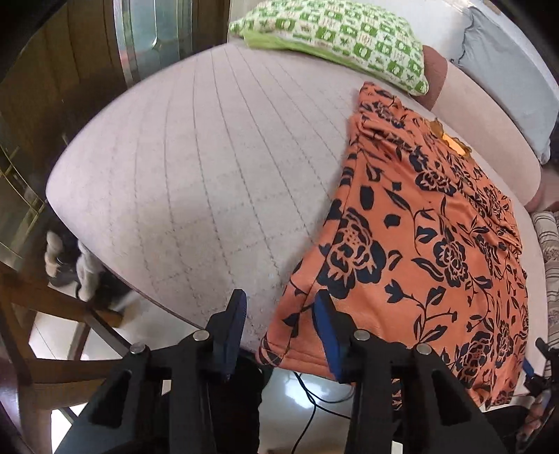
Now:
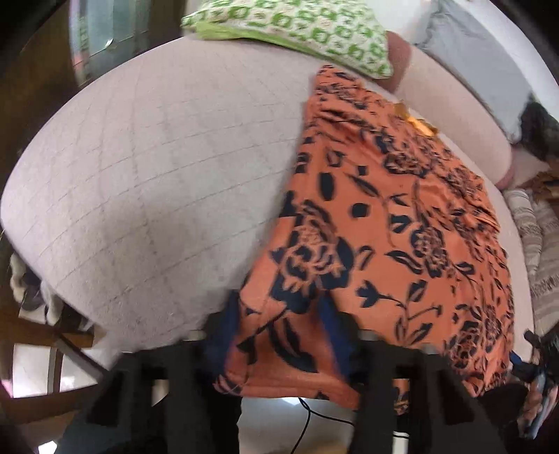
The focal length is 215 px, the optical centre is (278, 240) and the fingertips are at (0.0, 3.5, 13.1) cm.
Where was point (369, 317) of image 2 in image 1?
[392, 312]
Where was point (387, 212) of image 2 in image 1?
[416, 224]
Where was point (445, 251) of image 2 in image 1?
[465, 264]
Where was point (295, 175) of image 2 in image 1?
[340, 186]
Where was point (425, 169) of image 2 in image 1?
[454, 187]
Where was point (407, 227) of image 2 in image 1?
[432, 239]
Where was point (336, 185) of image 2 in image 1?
[374, 197]
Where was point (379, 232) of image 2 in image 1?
[407, 241]
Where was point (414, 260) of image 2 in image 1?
[436, 268]
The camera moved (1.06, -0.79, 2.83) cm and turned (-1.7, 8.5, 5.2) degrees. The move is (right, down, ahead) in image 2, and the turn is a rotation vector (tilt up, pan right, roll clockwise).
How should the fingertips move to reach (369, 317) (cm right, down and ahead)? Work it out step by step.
Match in image 1: (392, 312)
Lens distortion: noticeable, but triangulation still works here
Without the rotation = (392, 312) rotated by (1.7, -8.5, -5.2) degrees = (358, 292)
Disparity in y = 292 - 317 = -25 px
Pixels from centre = 292 - 240 = 52 px
Depth = (focal length · move down - pixels from centre · move ahead) / disparity = (215 · (-0.79) - 52 · 2.83) / (-25) = (-169.85 - 147.16) / (-25) = -317.01 / (-25) = 12.7 cm
Right of the camera ≈ 6.0 cm
Down from the camera ≈ 5.1 cm
Offset = (right, down, depth) - fingertips = (6.0, 5.1, 12.7) - (0.0, 3.5, 13.1) = (6.0, 1.6, -0.4) cm
Would closing now pinch that exact spot? no
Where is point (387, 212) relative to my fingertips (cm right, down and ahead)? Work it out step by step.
Match in image 1: (416, 224)
Lens distortion: too large to triangulate
Depth by eye ≈ 15.6 cm
Right of the camera ≈ 8.8 cm
Down from the camera ≈ -2.2 cm
Offset = (right, down, depth) - fingertips = (8.8, -2.2, 15.6) - (0.0, 3.5, 13.1) = (8.8, -5.7, 2.5) cm
Would closing now pinch that exact spot? no
